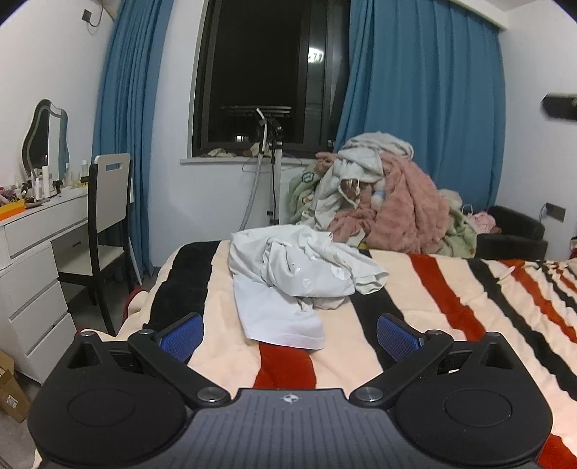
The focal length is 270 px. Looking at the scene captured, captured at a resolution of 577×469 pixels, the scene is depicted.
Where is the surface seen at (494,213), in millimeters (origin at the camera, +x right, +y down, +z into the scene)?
(1602, -306, 1661)

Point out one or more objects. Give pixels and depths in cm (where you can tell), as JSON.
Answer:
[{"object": "white desk", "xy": [29, 260]}, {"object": "crumpled white garment", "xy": [292, 278], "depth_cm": 46.6}, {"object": "chair", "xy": [105, 217], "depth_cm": 103.9}, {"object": "striped bed cover", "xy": [451, 299], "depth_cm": 54.8}, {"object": "black armchair", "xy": [512, 238], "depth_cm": 113.4}, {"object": "stand", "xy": [274, 173], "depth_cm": 140.5}]

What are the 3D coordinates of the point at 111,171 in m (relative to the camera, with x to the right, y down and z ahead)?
(-0.835, -0.374, 1.014)

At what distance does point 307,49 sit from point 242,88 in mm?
553

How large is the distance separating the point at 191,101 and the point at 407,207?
59.85 inches

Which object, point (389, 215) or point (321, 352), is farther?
point (389, 215)

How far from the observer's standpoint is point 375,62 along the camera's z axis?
139.1cm

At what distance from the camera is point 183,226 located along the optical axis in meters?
1.816

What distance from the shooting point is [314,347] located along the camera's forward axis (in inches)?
15.42

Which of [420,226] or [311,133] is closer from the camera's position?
[420,226]

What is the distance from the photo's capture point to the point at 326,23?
4.707 feet

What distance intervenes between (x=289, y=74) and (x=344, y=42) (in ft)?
1.619

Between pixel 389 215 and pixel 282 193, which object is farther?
pixel 282 193

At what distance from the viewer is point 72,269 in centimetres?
102.2

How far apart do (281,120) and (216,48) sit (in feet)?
2.494

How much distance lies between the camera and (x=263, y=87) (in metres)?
1.633

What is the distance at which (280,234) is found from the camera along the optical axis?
0.655 m

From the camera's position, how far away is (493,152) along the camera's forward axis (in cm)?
163.9
